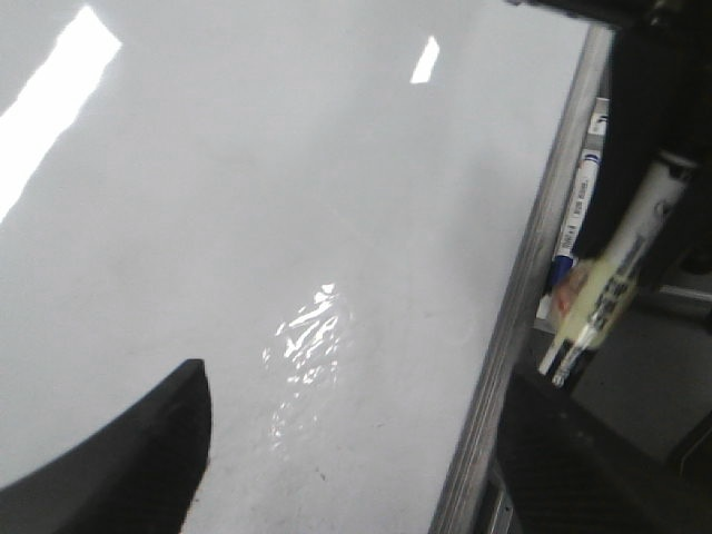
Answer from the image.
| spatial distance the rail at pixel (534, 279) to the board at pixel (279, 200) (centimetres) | 14.7 |
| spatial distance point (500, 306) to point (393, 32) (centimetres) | 16.3 |
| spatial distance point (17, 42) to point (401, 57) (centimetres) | 18.5 |
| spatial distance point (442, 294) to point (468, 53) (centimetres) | 14.8 |
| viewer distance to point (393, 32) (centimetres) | 30.9 |
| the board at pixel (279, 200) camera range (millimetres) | 263 |
